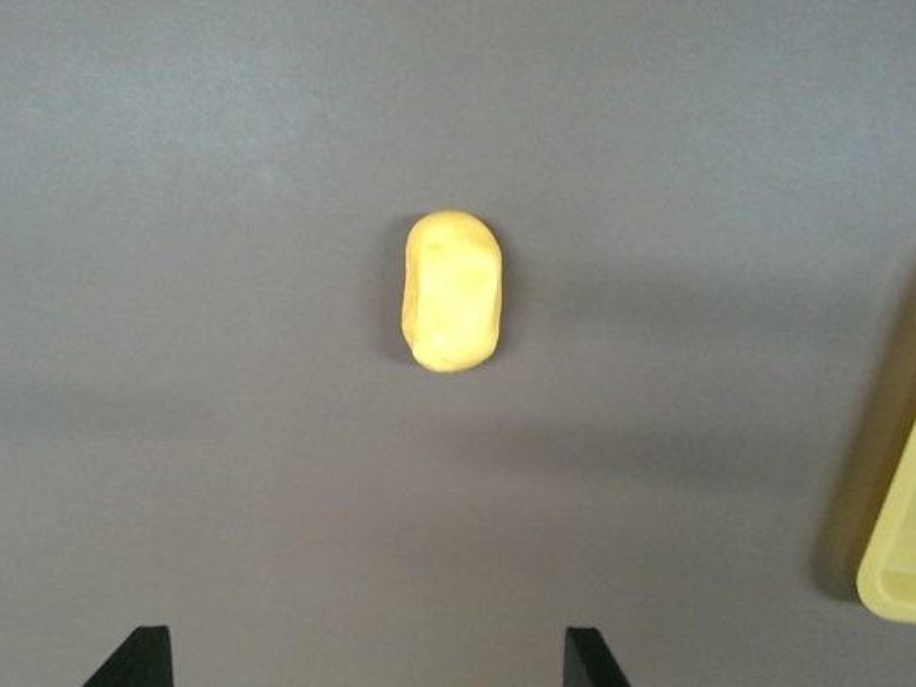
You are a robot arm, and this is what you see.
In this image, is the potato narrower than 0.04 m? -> no
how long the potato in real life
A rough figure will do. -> approximately 0.09 m
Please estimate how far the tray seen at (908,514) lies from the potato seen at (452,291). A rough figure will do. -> approximately 0.34 m
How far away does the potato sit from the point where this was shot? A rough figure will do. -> approximately 0.36 m
